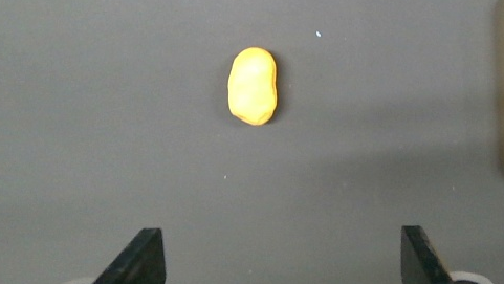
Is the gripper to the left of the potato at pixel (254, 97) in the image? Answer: no
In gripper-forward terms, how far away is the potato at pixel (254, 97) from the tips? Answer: Estimated 12.5in.
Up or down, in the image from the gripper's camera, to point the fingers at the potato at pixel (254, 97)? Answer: Head up to aim at the potato at pixel (254, 97).
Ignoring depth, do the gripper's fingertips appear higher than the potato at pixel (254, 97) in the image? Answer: No.
